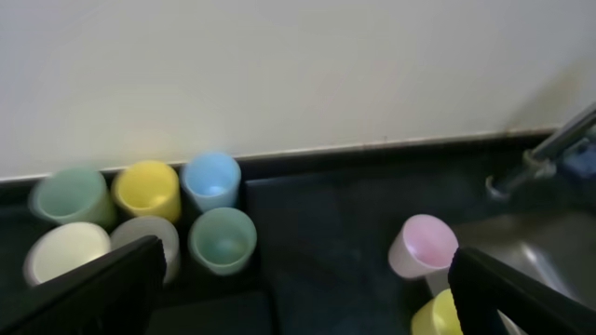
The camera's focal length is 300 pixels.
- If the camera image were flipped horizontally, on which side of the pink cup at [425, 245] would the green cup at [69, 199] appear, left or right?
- Right.
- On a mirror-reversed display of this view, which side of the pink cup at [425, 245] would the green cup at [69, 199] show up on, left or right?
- Right.
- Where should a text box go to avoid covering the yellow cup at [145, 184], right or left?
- Right.
